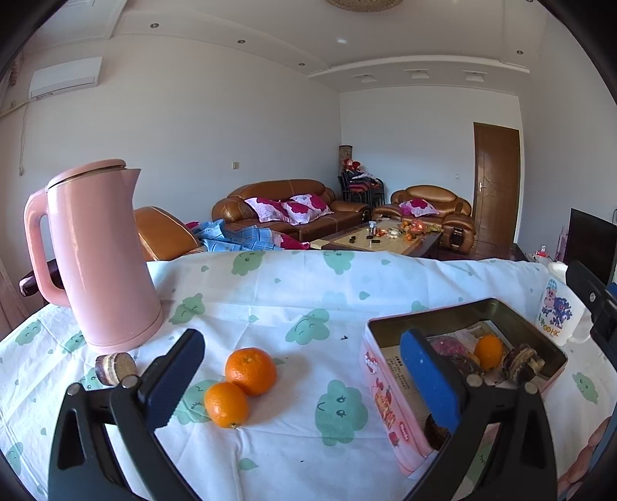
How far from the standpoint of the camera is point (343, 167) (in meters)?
4.08

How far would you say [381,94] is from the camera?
3458 millimetres

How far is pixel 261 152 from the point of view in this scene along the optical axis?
9.585 feet

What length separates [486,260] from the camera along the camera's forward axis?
0.30m

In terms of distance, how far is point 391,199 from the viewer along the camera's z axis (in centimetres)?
366.7

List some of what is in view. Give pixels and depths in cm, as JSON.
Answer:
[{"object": "white cloth", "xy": [292, 304], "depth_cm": 31.1}]

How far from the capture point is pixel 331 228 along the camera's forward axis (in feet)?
8.86

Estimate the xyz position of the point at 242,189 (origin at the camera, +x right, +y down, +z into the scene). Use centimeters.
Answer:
(-70.4, -87.7, 264.7)

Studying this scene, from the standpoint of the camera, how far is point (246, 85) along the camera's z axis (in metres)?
2.42

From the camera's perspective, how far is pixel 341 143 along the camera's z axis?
425.0 centimetres

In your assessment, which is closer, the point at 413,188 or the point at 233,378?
the point at 233,378

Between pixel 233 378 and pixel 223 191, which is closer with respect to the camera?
pixel 233 378

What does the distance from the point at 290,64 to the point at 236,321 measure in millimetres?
4024

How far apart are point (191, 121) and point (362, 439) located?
2.87m

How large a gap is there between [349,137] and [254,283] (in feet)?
15.50

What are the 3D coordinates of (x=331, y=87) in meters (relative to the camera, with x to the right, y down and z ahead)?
(0.590, -3.449, 3.655)

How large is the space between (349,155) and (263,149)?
2.07m

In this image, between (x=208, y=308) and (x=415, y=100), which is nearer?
(x=208, y=308)
